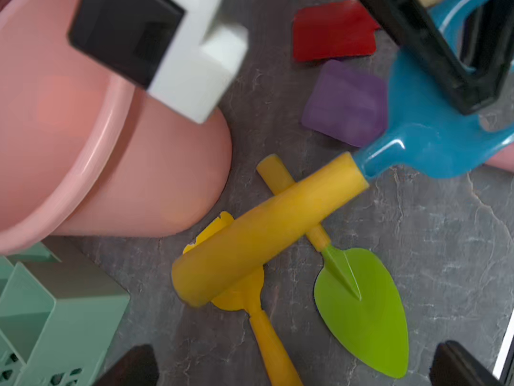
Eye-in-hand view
the yellow handle at (274, 225) span across - 0.021 metres
camera range to the green trowel at (356, 294) - 0.290 metres
the yellow handle at (274, 225) z-depth - 0.140 metres
the bucket at (64, 153) camera depth - 0.342 metres
the yellow handle at (274, 225) measured length - 0.096 metres
